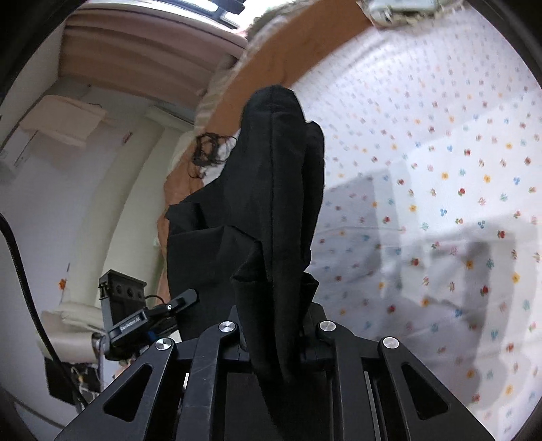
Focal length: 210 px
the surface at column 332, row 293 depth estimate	20 cm
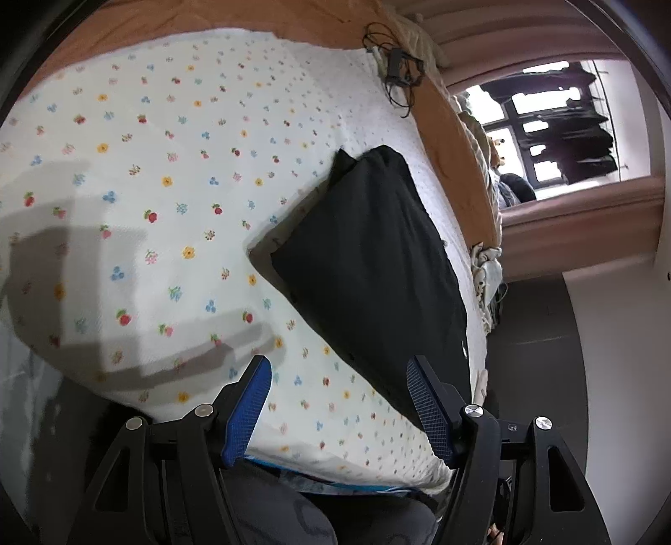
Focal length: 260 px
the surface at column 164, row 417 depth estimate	9 cm
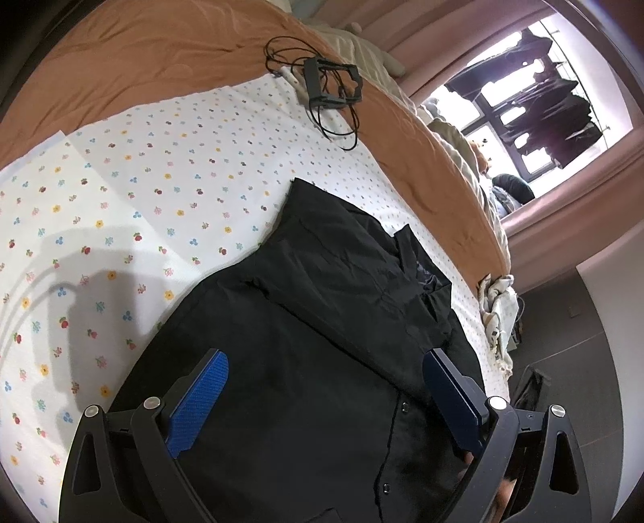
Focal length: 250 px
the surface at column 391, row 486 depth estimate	19 cm
